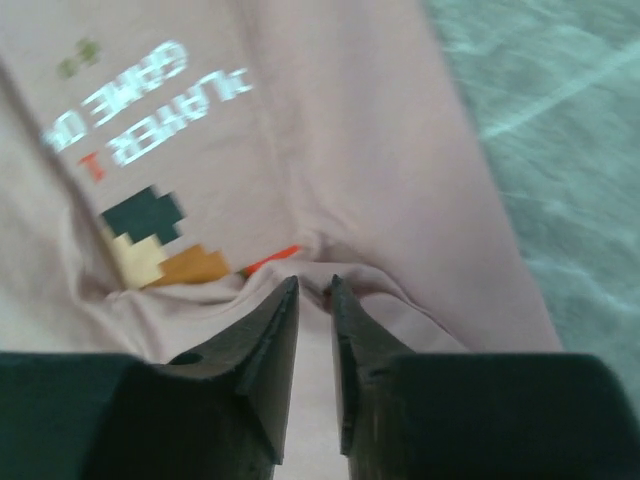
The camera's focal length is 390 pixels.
Is the fingertip distance to the pink cloth at x=350, y=120 shorter than 200 mm? (Y/N)
Y
